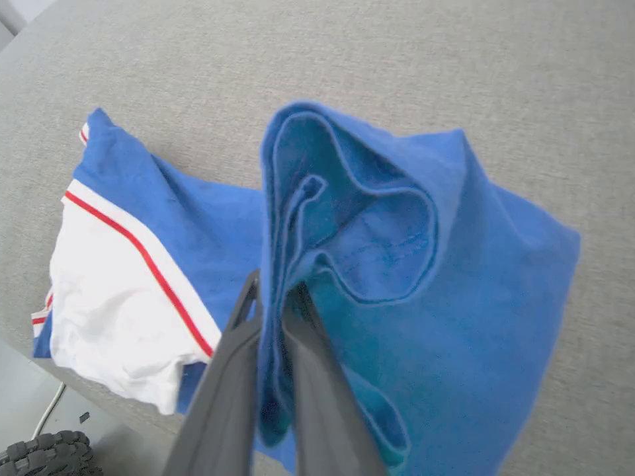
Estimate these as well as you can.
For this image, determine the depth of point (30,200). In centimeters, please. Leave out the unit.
26.9
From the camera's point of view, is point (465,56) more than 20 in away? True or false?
false
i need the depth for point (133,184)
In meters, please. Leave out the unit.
0.200
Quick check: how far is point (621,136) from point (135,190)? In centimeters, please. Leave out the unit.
30.9
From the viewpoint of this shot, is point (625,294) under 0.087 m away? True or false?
false
